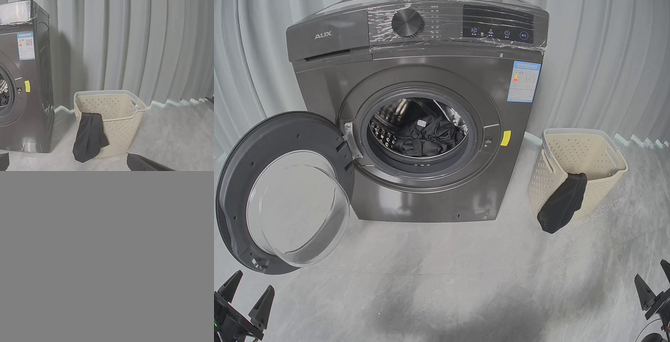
Relative to the camera, the laundry basket at x=118, y=119 sits at a depth of 64.5 centimetres.
The camera is separated from the black garment at x=89, y=139 by 56.6 centimetres.
From the lens, point x=147, y=25 is about 109.6 centimetres away.
The z-distance from the camera to point x=43, y=133 is 59.8 centimetres.
The distance separating the laundry basket at x=118, y=119 and the black garment at x=89, y=139 is roughly 17.9 centimetres.
From the lens, point x=111, y=124 is about 64.3 centimetres away.
Comparing point x=3, y=21 and point x=77, y=80, the more distant object is point x=77, y=80.
